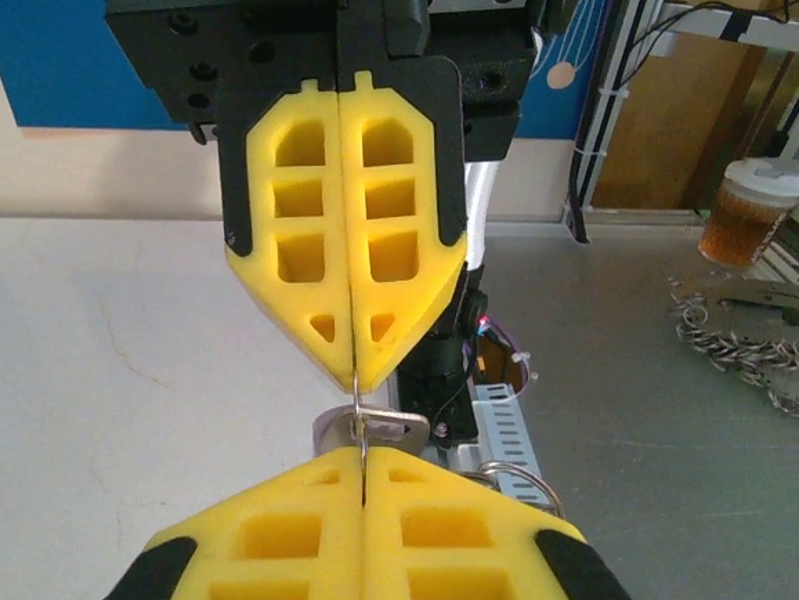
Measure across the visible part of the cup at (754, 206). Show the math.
Real size: about 14.2 cm
Edge pixels: (733, 265), (772, 159)
Apparent size = sqrt((772 - 733)^2 + (265 - 159)^2) = 113 px
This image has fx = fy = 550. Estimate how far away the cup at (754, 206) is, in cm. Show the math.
Distance = focal length * real size / apparent size = 550 * 14.2 / 113 = 69.1 cm
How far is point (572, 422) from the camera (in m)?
0.522
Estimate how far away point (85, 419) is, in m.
0.510
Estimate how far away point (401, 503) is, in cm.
7.1
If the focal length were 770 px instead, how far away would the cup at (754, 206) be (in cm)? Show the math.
Distance = focal length * real size / apparent size = 770 * 14.2 / 113 = 96.8 cm
